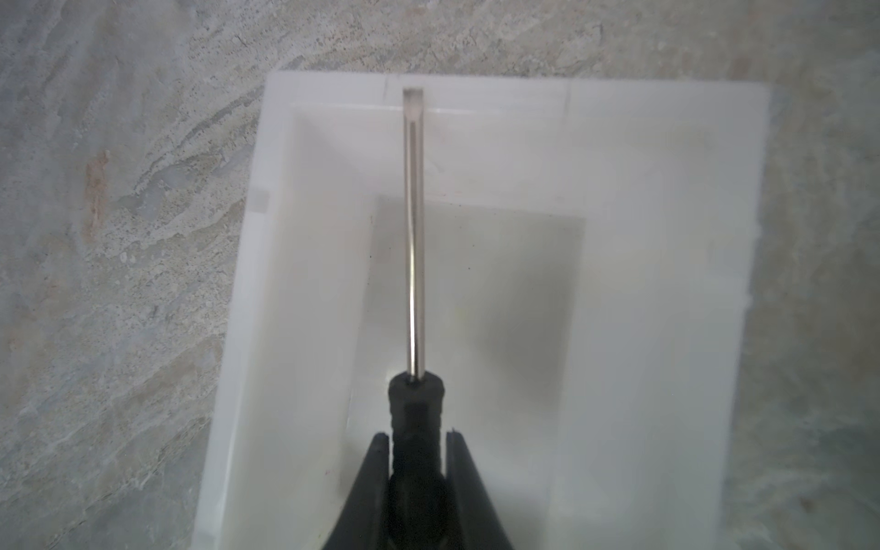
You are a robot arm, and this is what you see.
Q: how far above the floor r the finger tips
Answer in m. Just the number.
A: 0.058
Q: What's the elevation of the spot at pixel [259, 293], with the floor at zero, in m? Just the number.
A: 0.076
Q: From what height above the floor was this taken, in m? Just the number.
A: 0.153
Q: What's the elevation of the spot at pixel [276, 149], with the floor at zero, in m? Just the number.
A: 0.077
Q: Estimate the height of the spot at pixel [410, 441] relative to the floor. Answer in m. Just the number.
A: 0.073
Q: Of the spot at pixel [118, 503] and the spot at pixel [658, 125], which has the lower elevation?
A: spot at pixel [118, 503]
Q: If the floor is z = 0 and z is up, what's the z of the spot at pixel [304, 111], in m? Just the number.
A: 0.075
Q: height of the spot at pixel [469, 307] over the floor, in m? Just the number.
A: 0.000
